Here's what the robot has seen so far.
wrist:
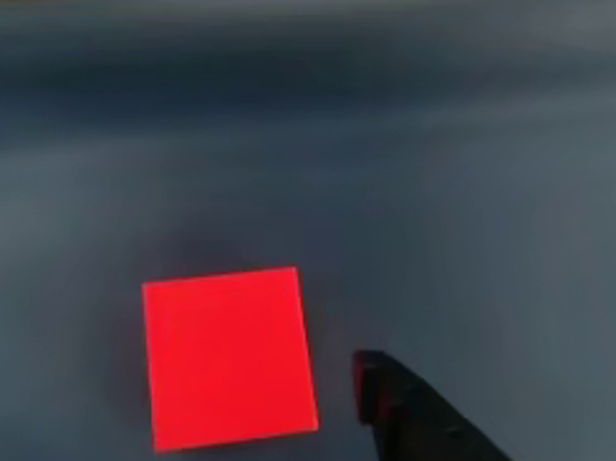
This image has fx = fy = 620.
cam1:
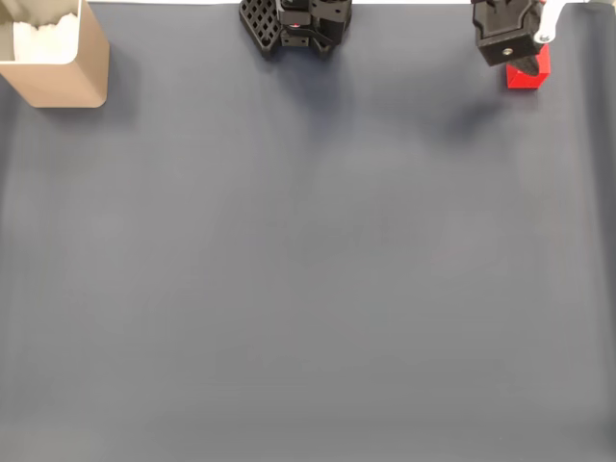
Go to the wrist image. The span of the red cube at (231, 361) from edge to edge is 3.0 centimeters.
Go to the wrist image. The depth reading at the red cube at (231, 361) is 11.5 centimeters.
